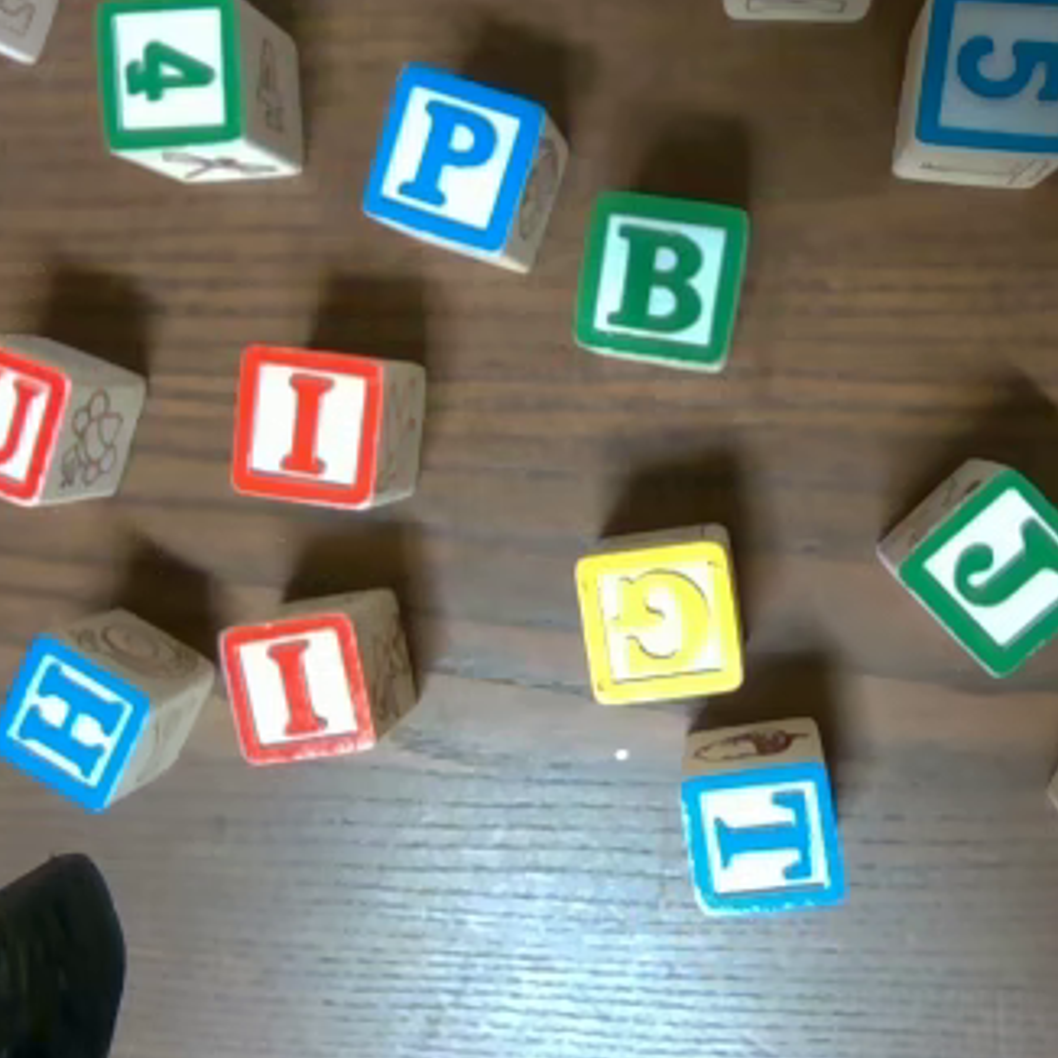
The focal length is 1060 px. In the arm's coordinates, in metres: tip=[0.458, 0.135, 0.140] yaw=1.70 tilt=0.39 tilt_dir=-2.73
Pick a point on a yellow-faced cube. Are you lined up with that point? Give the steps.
Yellow-faced cube: at (653, 579)
Where the gripper would land: (687, 674)
Error right in the image: about -0.007 m
Error up in the image: about 0.019 m
Image right, in the arm's axes = (cos(yaw), sin(yaw)) = (cos(1.70), sin(1.70)) = (-0.129, 0.992)
Image up, in the arm's axes = (-sin(yaw), cos(yaw)) = (-0.992, -0.129)
Move = error right * image right + error up * image up = -0.007 * (-0.129, 0.992) + 0.019 * (-0.992, -0.129) = (-0.018, -0.009) m
Goal = tip + move = (0.458, 0.135) + (-0.018, -0.009) = (0.440, 0.126) m
Length of the move = sqrt((-0.018)^2 + (-0.009)^2) = 0.02012 m
Lined up (within 0.02 m)? 0.02012 >= 0.02, so no
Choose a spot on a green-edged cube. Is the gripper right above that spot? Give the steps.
Green-edged cube: at (663, 280)
Where the gripper would land: (687, 674)
Error right in the image: about -0.005 m
Error up in the image: about 0.076 m
Image right, in the arm's axes = (cos(yaw), sin(yaw)) = (cos(1.70), sin(1.70)) = (-0.129, 0.992)
Image up, in the arm's axes = (-sin(yaw), cos(yaw)) = (-0.992, -0.129)
Move = error right * image right + error up * image up = -0.005 * (-0.129, 0.992) + 0.076 * (-0.992, -0.129) = (-0.075, -0.015) m
Goal = tip + move = (0.458, 0.135) + (-0.075, -0.015) = (0.383, 0.120) m
Length of the move = sqrt((-0.075)^2 + (-0.015)^2) = 0.076 m
Lined up (within 0.02 m)? 0.076 >= 0.02, so no
